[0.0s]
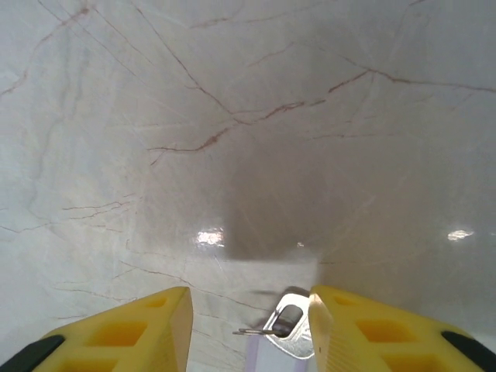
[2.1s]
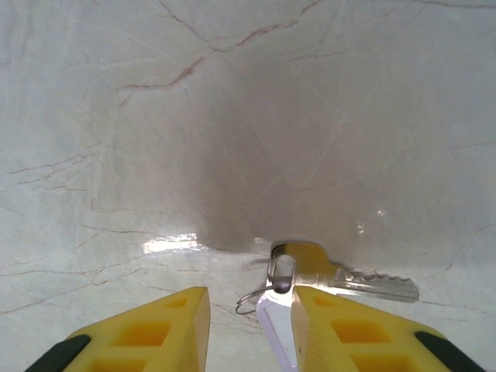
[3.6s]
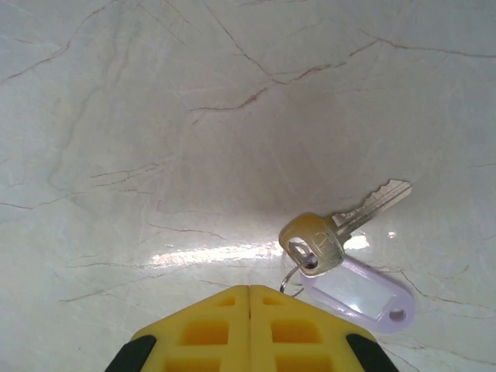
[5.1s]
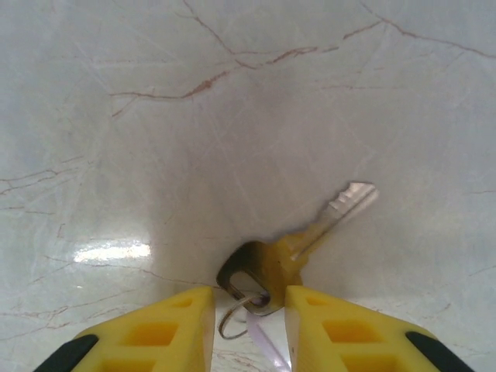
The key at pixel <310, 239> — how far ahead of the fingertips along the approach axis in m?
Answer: Roughly 0.007 m.
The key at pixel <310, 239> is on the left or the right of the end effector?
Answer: right
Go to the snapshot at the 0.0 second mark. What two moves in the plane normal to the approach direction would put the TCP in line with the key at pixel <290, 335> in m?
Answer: Go 0.015 m to the right and 0.022 m down.
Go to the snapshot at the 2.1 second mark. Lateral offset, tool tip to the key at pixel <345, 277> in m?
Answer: Something like 0.034 m to the right.
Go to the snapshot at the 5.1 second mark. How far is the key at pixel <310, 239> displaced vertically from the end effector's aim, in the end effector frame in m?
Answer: It's 0.019 m up.
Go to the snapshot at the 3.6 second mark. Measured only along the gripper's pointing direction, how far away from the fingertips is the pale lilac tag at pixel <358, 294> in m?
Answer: That'd be 0.025 m.
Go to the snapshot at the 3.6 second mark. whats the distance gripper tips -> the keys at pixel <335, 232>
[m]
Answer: My estimate: 0.047 m.
